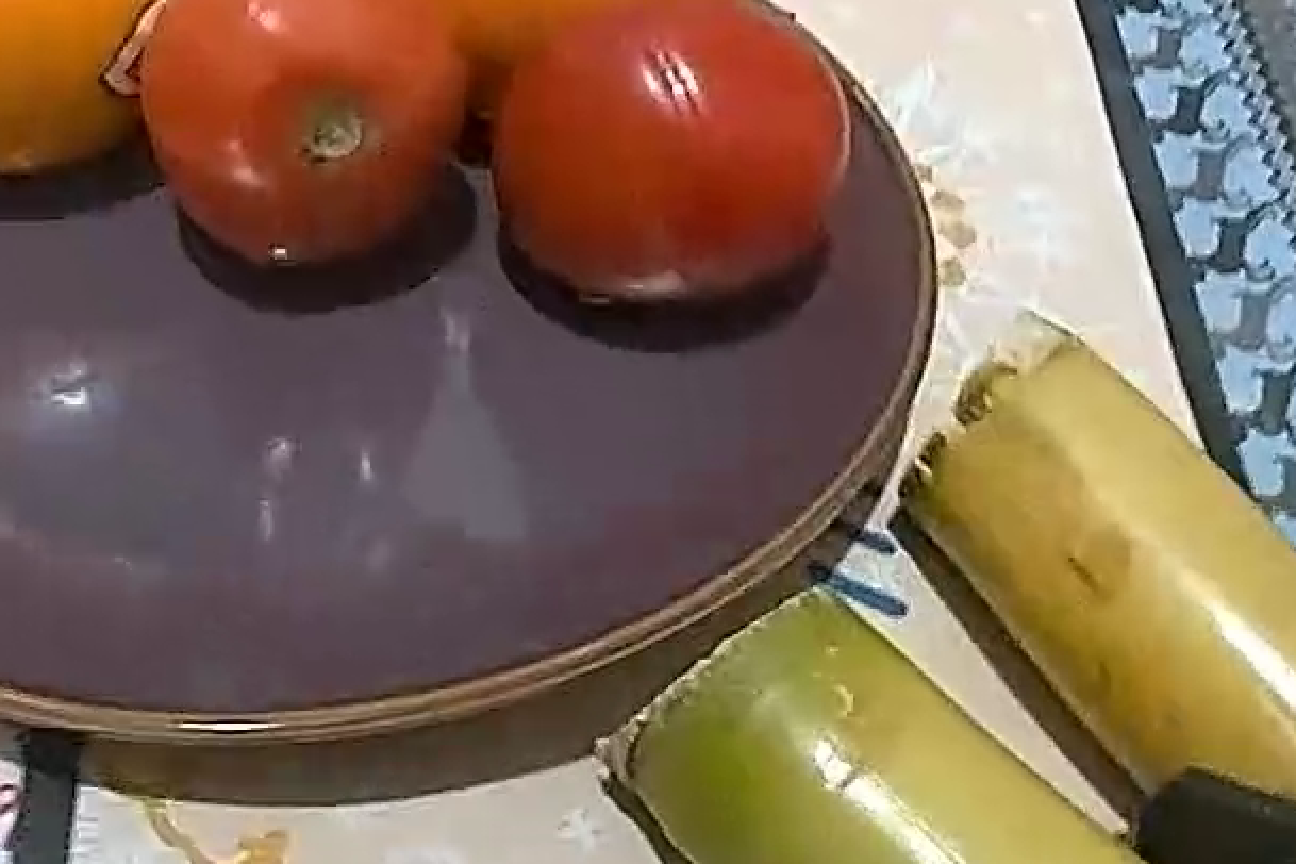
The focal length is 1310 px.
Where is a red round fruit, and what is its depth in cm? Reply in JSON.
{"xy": [677, 135], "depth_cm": 16.2}
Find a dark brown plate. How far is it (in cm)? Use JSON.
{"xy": [75, 471], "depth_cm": 15.5}
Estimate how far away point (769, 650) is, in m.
0.141
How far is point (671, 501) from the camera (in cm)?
16.4
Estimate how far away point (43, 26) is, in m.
0.150
